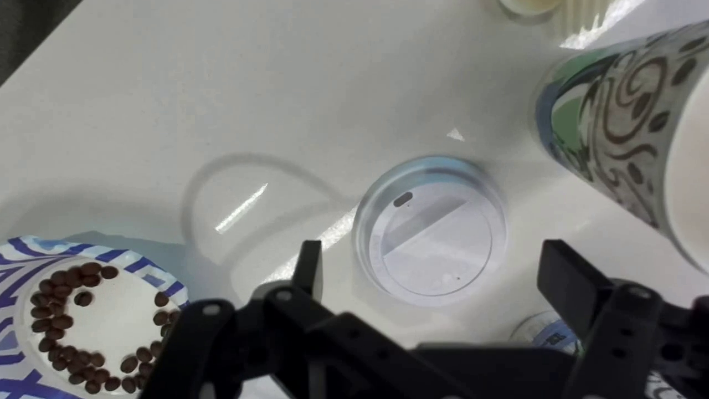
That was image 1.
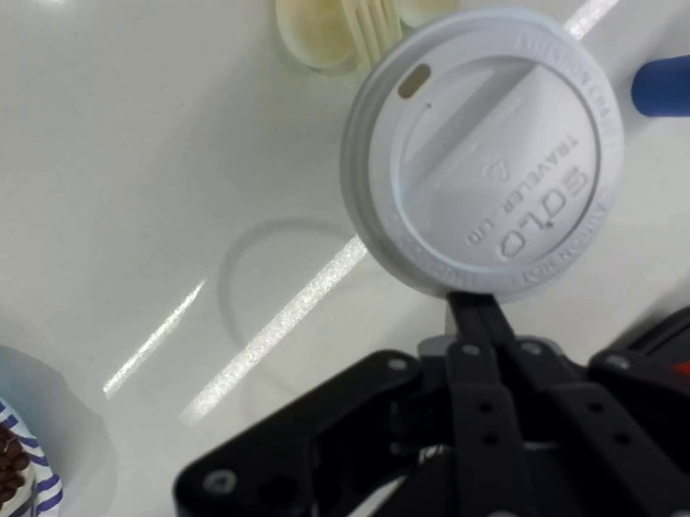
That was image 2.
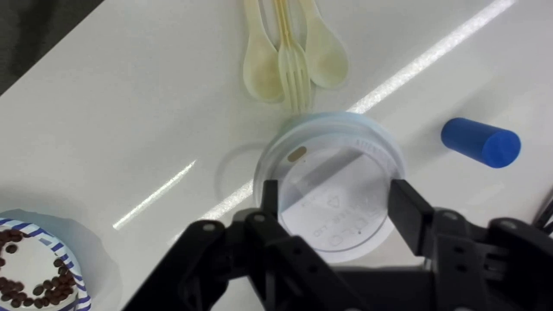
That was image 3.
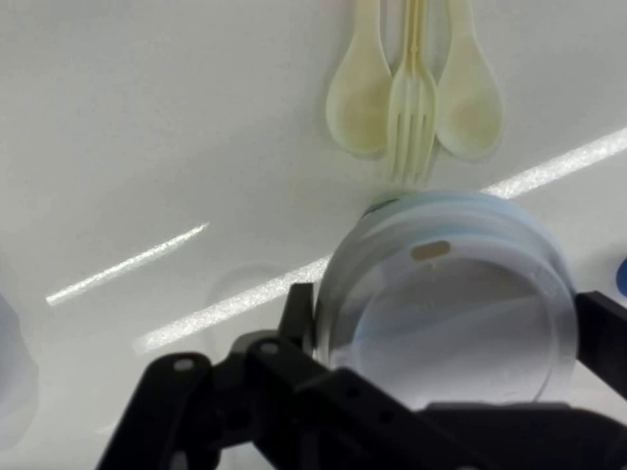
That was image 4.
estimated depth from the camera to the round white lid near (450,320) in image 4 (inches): 5.6
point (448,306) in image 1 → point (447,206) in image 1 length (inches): 2.6
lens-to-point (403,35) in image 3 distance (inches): 10.5
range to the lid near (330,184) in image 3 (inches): 6.5
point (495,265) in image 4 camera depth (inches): 5.3
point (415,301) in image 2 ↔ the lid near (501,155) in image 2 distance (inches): 6.3
